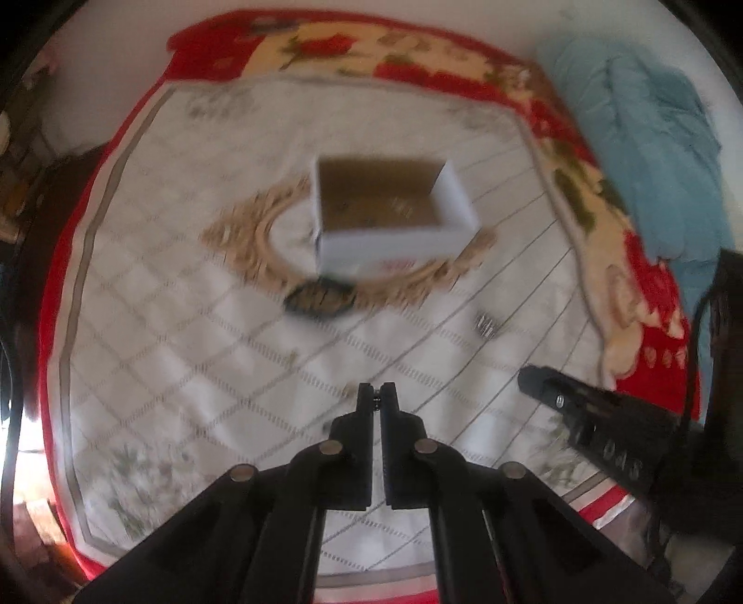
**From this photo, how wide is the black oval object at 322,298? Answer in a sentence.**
I'd estimate 4.6 centimeters.

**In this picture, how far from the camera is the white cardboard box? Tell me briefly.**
30.0 centimeters from the camera.

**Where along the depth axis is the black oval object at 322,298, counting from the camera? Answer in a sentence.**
I'd say 31.3 centimeters.

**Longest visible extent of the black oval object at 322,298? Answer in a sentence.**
That's around 7.9 centimeters.

